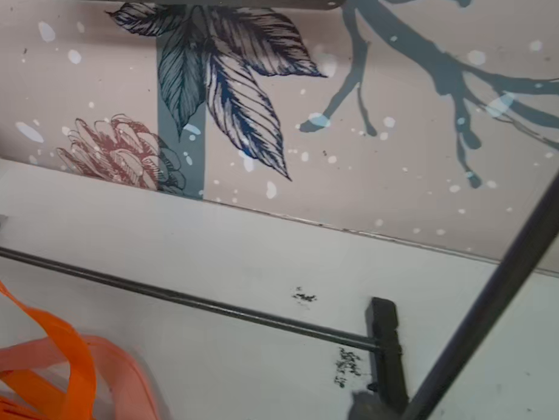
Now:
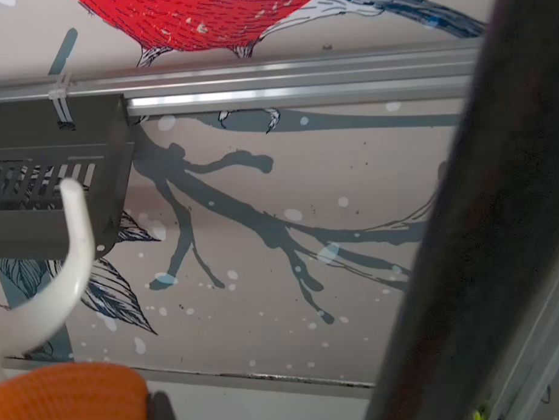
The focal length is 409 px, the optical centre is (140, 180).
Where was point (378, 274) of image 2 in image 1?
[547, 134]
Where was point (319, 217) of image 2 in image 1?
[503, 62]
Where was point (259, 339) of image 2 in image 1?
[394, 197]
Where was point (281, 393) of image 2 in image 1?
[407, 247]
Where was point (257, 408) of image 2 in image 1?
[383, 253]
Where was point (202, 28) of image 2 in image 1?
out of view
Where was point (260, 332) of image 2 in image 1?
[398, 190]
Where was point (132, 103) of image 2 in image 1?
out of view
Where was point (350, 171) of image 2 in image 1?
[555, 10]
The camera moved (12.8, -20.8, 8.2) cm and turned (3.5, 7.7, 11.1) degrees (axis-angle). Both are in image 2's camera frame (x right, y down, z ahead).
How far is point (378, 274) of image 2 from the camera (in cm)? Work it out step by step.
Same point in image 1: (547, 134)
Lens distortion: small, but non-square pixels can throw off triangulation
Estimated depth ≈ 47.4 cm
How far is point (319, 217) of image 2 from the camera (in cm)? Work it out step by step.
Same point in image 1: (503, 62)
Lens distortion: small, but non-square pixels can throw off triangulation
Estimated depth ≈ 45.4 cm
